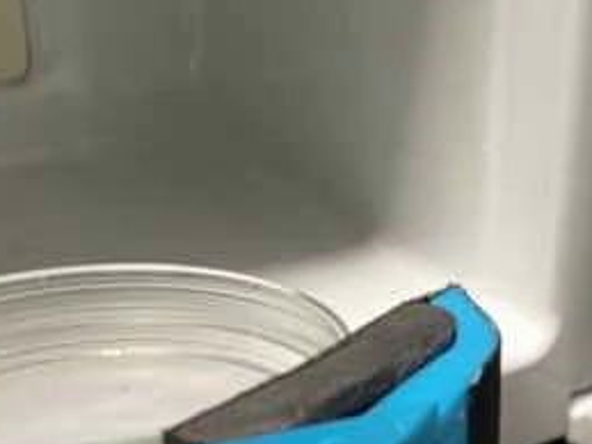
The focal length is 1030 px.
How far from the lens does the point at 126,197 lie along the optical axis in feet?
1.606

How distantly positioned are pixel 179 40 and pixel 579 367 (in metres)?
0.274

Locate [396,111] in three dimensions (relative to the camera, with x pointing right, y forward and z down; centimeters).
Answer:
(3.8, 38.6, -4.2)

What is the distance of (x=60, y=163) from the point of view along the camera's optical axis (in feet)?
1.709

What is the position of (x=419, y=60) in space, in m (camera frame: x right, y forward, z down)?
(0.044, 0.365, -0.058)

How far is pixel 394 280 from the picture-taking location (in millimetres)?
384

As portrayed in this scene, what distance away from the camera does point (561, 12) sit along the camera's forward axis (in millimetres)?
290

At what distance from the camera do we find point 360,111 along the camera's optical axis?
0.411m

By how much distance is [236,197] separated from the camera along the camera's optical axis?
0.486 meters

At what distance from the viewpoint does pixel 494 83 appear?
1.065 ft

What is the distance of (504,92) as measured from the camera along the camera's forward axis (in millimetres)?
321

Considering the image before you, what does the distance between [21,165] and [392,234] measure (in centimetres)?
20.6

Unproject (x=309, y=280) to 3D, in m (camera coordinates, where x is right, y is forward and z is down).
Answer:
(0.005, 0.390, 0.022)

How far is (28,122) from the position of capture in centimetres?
51.1
